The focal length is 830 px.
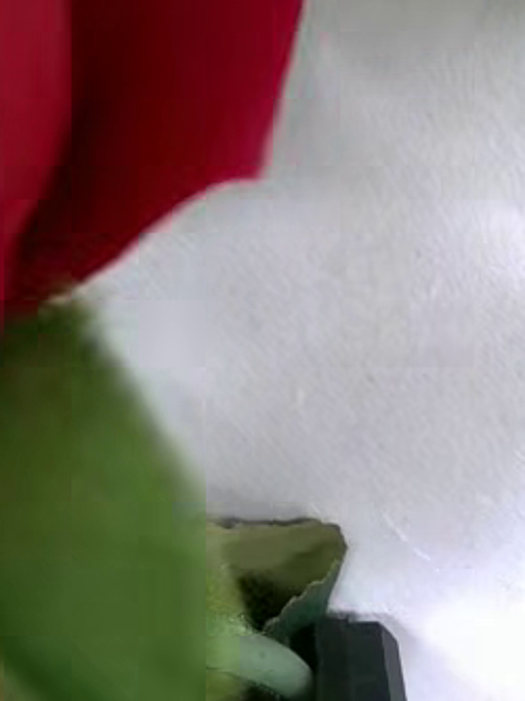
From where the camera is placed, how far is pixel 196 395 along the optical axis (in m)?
0.10

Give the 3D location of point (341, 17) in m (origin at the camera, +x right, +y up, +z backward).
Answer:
(0.008, 0.033, -0.077)

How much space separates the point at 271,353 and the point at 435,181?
26 mm

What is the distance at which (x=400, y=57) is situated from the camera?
0.08 meters

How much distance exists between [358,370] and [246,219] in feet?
0.07

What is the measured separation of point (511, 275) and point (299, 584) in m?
0.05

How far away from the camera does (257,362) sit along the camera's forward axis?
0.299 feet

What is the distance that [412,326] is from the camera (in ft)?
0.29

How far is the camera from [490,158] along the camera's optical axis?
0.262 ft

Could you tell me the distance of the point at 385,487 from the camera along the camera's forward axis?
3.84 inches

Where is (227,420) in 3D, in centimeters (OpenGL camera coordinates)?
(-0.4, -0.8, -9.7)

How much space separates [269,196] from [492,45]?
0.089 feet

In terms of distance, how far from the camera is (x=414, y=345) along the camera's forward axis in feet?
0.29

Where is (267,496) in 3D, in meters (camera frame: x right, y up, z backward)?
(0.001, -0.017, -0.101)

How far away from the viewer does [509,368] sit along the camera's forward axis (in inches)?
3.53

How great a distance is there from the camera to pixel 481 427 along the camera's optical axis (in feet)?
0.30

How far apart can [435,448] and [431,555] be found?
0.01 m
